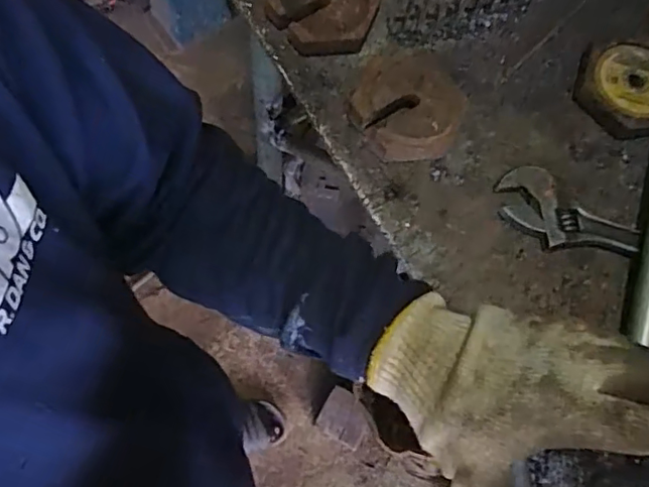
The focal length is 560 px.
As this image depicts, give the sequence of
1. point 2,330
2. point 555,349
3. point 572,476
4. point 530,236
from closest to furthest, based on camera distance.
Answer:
point 2,330 → point 555,349 → point 572,476 → point 530,236

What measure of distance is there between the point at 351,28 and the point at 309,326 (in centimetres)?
31.1

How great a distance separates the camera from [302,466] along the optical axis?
124.8 cm

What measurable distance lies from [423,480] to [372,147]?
0.969 metres

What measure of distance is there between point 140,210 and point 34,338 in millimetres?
126

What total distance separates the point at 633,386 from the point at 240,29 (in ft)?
4.933

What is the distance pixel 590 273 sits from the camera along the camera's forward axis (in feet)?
1.604

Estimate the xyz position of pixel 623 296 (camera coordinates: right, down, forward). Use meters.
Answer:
(0.256, 0.045, 0.488)

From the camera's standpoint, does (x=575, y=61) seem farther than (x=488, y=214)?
Yes

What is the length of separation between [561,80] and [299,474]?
0.999 meters

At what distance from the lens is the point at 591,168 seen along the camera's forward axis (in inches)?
20.66

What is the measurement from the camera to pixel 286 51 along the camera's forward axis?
20.82 inches

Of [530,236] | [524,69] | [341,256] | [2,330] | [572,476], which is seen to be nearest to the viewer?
[2,330]

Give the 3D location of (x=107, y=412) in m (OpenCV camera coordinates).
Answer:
(-0.098, 0.076, 0.259)

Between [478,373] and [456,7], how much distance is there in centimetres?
39.9

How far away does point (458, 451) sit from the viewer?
0.309 m

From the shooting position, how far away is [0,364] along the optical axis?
201mm

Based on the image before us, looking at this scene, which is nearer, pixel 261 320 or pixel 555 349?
pixel 555 349

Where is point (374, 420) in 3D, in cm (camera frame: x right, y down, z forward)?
(10.1, 35.6, 116.0)

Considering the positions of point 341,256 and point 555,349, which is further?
point 341,256

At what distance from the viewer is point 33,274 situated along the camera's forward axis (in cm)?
21.9

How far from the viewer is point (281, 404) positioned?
1292 millimetres

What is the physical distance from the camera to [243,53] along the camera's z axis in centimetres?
160.6
